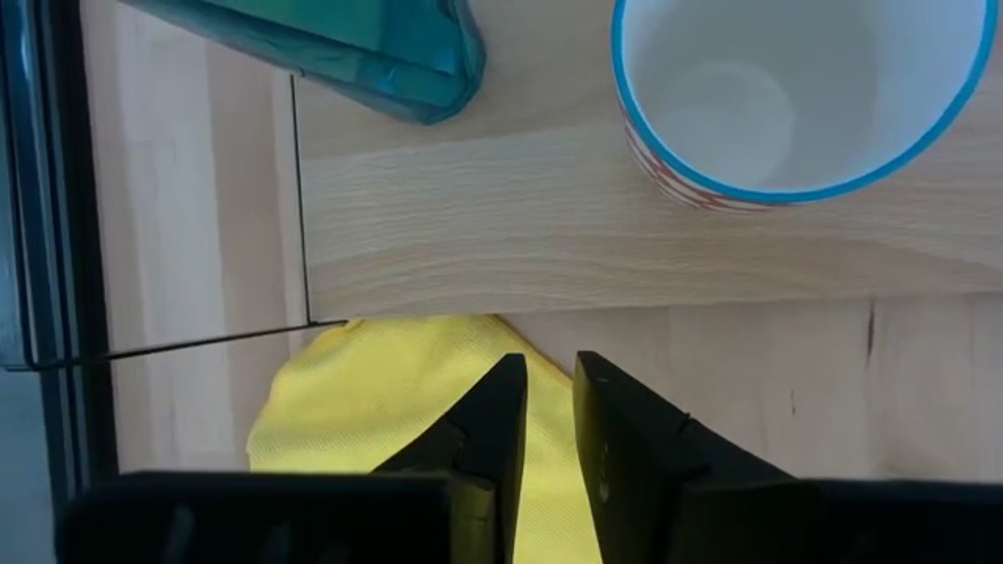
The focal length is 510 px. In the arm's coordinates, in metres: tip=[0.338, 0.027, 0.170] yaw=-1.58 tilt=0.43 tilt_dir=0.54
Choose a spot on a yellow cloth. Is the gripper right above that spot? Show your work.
Yellow cloth: pixel (394, 409)
Going straight down, the gripper lands at: (601, 326)
Error right in the picture ≈ -0.120 m
Error up in the picture ≈ -0.050 m
Picture right, in the arm's axes = (cos(yaw), sin(yaw)) = (cos(-1.58), sin(-1.58)) = (-0.009, -1.000)
Picture up, in the arm's axes = (-sin(yaw), cos(yaw)) = (1.000, -0.009)
Move = error right × picture right + error up × picture up = -0.120 × (-0.009, -1.000) + (-0.050) × (1.000, -0.009) = (-0.049, 0.120) m
New position = tip + move = (0.338, 0.027) + (-0.049, 0.120) = (0.289, 0.147) m
Length of the move = √((-0.049)² + 0.120²) = 0.130 m
Lined up (within 0.02 m)? 0.130 ≥ 0.02, so no
